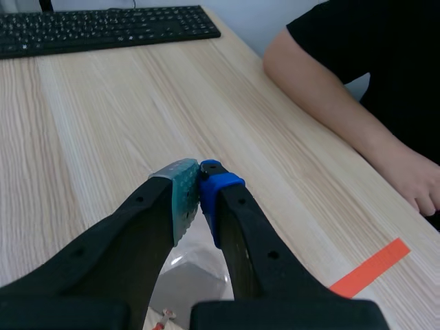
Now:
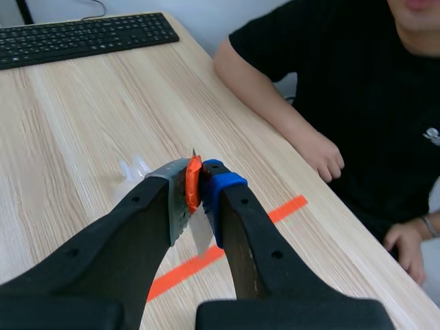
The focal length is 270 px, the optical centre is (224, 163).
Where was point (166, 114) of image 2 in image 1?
[208, 120]
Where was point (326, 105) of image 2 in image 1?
[421, 115]
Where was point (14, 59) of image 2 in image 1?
[24, 47]
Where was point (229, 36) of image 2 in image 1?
[287, 25]
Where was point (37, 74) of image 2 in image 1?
[49, 66]
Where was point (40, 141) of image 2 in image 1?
[41, 149]
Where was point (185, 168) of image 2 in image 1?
on the gripper
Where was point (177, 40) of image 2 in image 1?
[219, 35]
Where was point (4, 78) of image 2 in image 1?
[8, 68]
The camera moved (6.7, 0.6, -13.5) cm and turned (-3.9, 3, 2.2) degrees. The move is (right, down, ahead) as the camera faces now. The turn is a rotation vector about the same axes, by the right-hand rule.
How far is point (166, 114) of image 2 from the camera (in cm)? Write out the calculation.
Same point in image 1: (208, 120)
Lens distortion: small
Without the rotation = (208, 120) rotated by (3.9, -3, -2.2) degrees = (191, 102)
Parallax in x = 191 − 166 = 25 px
Pixels from centre = 191 − 224 = -33 px
Depth = (focal length × move right − pixels from centre × move ahead) ÷ parallax = (270 × 6.7 − (-33) × (-13.5)) ÷ 25 = (1809 − 445.5) ÷ 25 = 1363.5 ÷ 25 = 54.5 cm
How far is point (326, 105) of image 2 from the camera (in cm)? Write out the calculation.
Same point in image 1: (421, 115)
Lens distortion: small
Without the rotation = (421, 115) rotated by (3.9, -3, -2.2) degrees = (401, 91)
Parallax in x = 401 − 326 = 75 px
Pixels from centre = 401 − 224 = 177 px
Depth = (focal length × move right − pixels from centre × move ahead) ÷ parallax = (270 × 6.7 − 177 × (-13.5)) ÷ 75 = (1809 − (-2389.5)) ÷ 75 = 4198.5 ÷ 75 = 56.0 cm
